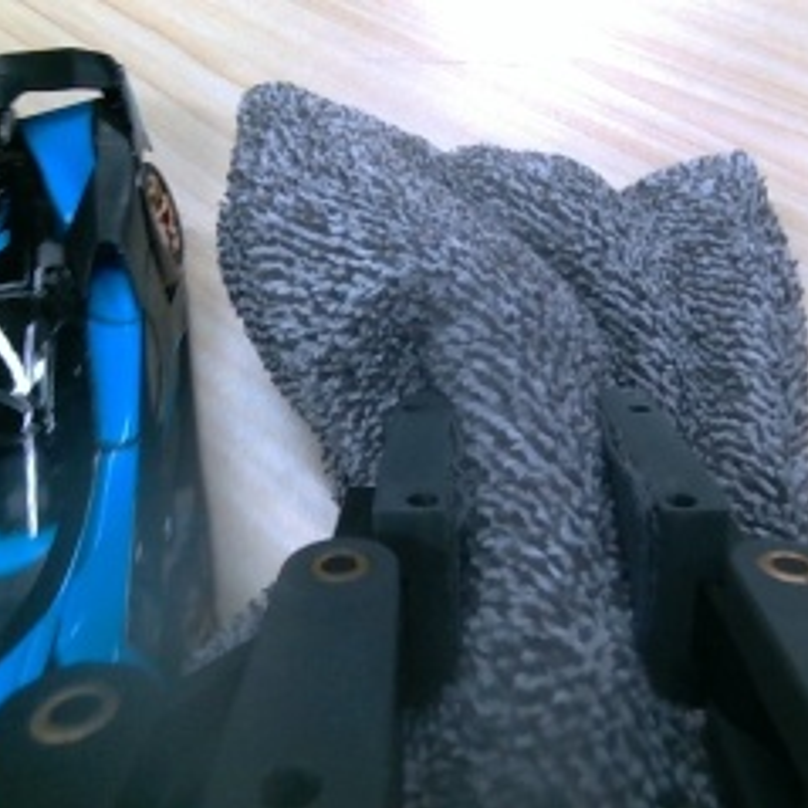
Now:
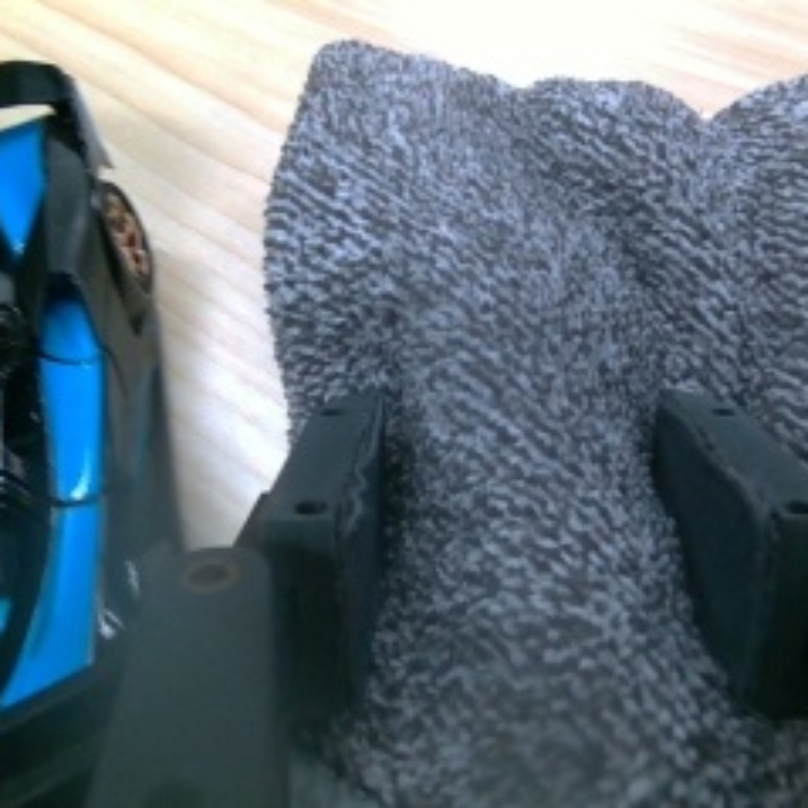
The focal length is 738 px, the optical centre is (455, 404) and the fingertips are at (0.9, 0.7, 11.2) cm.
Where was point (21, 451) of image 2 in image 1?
[69, 398]
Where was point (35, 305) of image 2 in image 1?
[84, 270]
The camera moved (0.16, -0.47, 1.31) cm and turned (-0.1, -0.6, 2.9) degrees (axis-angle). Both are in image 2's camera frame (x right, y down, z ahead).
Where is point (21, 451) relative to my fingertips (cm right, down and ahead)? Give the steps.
Same point in image 1: (69, 398)
Lens distortion: small
Corrected for the turn = (69, 398) rotated by (0.1, 0.6, -2.9) degrees = (79, 416)
Disparity in x = 79 - 21 = 58 px
Pixels from centre = 79 - 455 = -376 px
Depth = (focal length * move right - pixels from centre * move ahead) / disparity = (738 * 0.16 - (-376) * 1.31) / 58 = (118.08 - (-492.56)) / 58 = 610.64 / 58 = 10.5 cm
Right of the camera = (x - centre x) * depth / focal length = (21 - 455) * 10.5 / 738 = -6.2 cm
Down from the camera = (y - centre y) * depth / focal length = (451 - 404) * 10.5 / 738 = 0.7 cm
From the fingertips = (right, down, depth) - fingertips = (-6.2, 0.7, 10.5) - (0.9, 0.7, 11.2) = (-7.1, 0.0, -0.7) cm
Between the fingers? no
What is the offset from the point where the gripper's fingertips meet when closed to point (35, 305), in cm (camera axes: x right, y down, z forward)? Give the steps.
Same point in image 1: (84, 270)
Lens distortion: small
Corrected for the turn = (84, 270) rotated by (0.1, 0.6, -2.9) degrees = (87, 288)
Disparity in x = 87 - 35 = 52 px
Pixels from centre = 87 - 455 = -368 px
Depth = (focal length * move right - pixels from centre * move ahead) / disparity = (738 * 0.16 - (-368) * 1.31) / 52 = (118.08 - (-482.08)) / 52 = 600.16 / 52 = 11.5 cm
Right of the camera = (x - centre x) * depth / focal length = (35 - 455) * 11.5 / 738 = -6.5 cm
Down from the camera = (y - centre y) * depth / focal length = (305 - 404) * 11.5 / 738 = -1.5 cm
From the fingertips = (right, down, depth) - fingertips = (-6.5, -1.5, 11.5) - (0.9, 0.7, 11.2) = (-7.4, -2.2, 0.3) cm
Between the fingers? no
